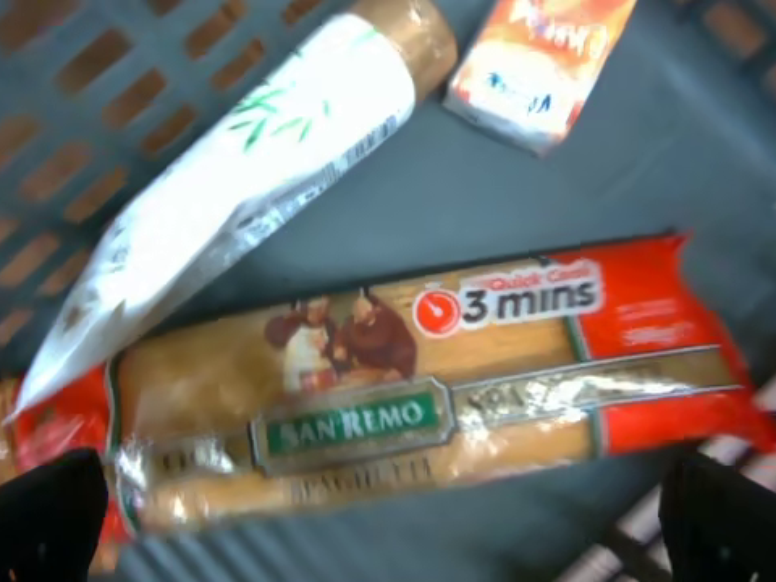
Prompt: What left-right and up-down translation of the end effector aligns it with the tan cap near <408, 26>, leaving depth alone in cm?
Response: Right 1.3cm, then up 7.6cm

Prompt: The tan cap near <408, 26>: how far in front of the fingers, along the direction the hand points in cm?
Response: 15.9cm

